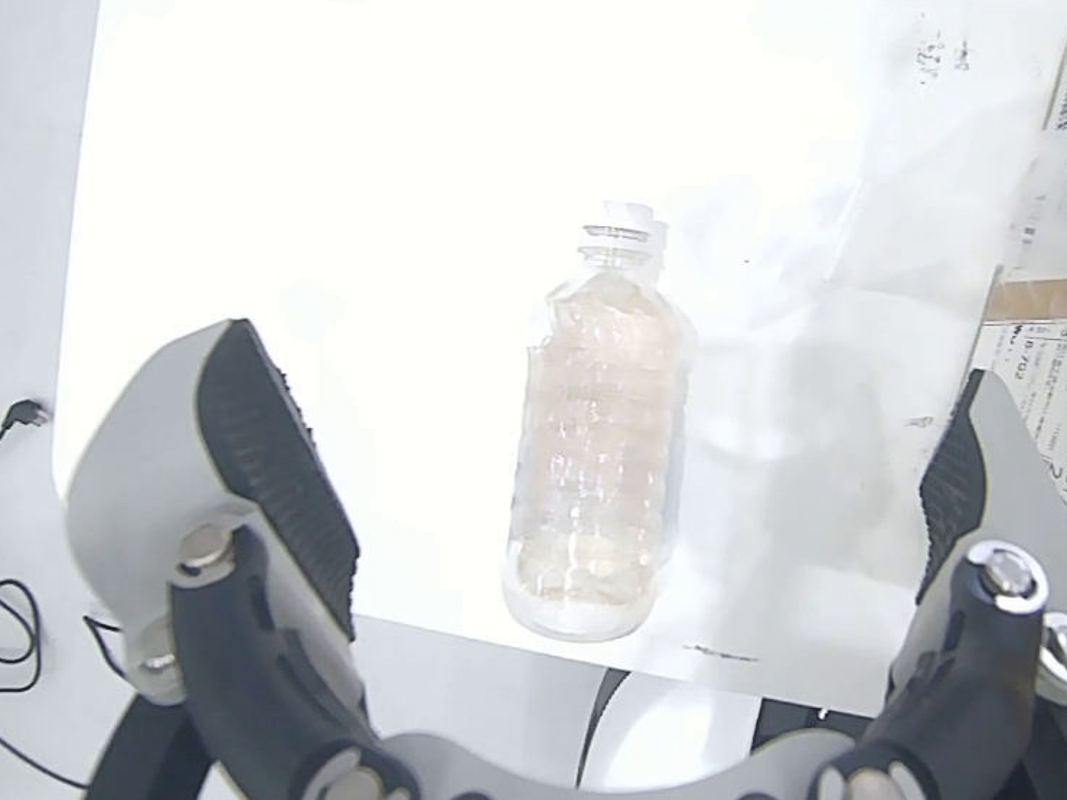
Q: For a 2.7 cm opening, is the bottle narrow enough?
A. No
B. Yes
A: A.
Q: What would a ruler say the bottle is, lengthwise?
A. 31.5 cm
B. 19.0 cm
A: B.
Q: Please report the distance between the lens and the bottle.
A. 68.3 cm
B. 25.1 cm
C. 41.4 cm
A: B.
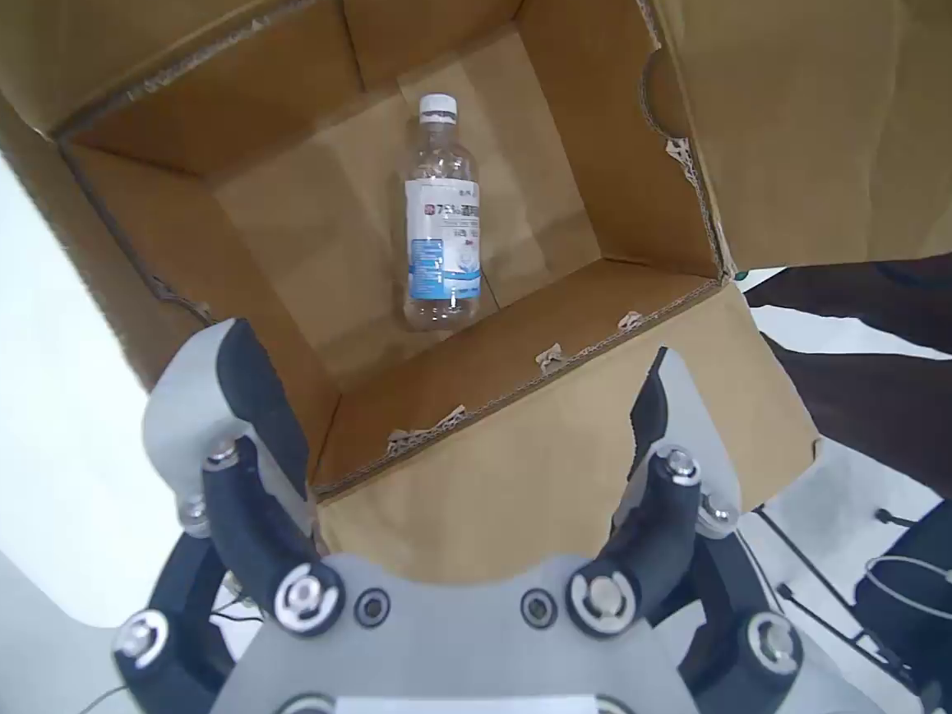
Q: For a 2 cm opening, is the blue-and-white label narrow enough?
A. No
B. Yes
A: A.
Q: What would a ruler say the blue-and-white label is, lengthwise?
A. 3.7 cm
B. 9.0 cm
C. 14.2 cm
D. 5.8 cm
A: B.
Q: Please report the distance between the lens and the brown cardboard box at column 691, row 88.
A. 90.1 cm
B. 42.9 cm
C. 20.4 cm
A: C.
